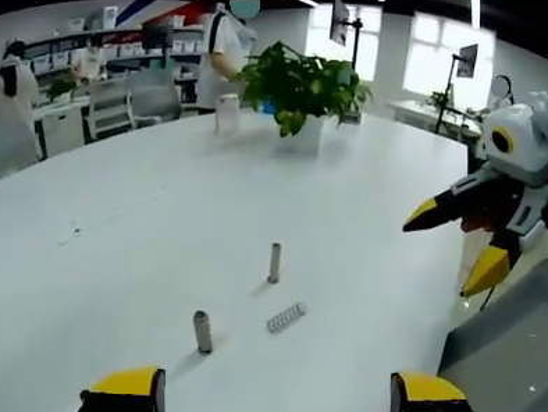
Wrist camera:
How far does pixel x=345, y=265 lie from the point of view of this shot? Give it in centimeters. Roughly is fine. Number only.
42

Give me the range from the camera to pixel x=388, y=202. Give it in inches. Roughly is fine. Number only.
25

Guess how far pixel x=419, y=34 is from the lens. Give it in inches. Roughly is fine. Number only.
171

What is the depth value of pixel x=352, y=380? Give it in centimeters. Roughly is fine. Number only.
25

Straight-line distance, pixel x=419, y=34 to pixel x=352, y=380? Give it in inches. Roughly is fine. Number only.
235

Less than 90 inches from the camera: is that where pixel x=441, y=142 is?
yes

